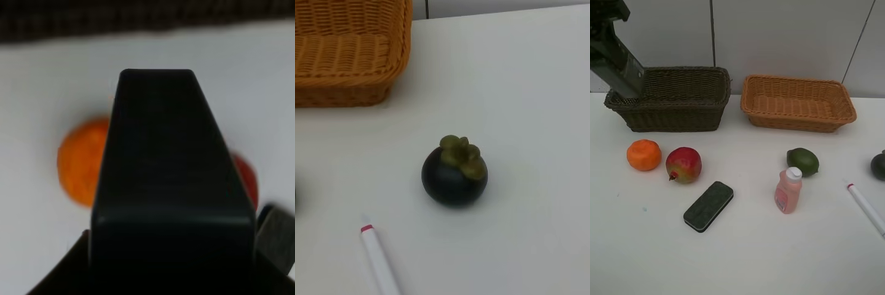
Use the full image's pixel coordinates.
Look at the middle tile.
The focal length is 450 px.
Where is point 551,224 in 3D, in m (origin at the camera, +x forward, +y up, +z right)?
(0.424, -0.070, 0.100)

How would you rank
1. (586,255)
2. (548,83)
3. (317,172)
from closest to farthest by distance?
(586,255), (317,172), (548,83)

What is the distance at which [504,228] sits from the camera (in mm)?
422

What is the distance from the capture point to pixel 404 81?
1.853 ft

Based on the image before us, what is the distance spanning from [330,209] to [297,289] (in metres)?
0.08

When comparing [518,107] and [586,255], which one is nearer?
[586,255]

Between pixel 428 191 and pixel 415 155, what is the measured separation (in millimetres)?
71

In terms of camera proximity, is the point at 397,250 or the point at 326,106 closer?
the point at 397,250

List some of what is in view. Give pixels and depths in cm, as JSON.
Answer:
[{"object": "mangosteen", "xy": [454, 172], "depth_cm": 40.4}]

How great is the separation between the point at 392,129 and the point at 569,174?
19.6 centimetres

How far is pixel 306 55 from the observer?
0.60 meters

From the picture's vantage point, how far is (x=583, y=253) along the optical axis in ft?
1.33

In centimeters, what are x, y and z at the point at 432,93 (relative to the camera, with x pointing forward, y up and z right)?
(54.7, 6.5, -1.1)

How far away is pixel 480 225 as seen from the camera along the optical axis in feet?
1.39

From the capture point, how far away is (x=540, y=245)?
1.344ft

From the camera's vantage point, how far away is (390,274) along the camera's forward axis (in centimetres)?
38.0

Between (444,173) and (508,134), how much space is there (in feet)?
0.40

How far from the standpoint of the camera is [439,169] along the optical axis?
0.41 m
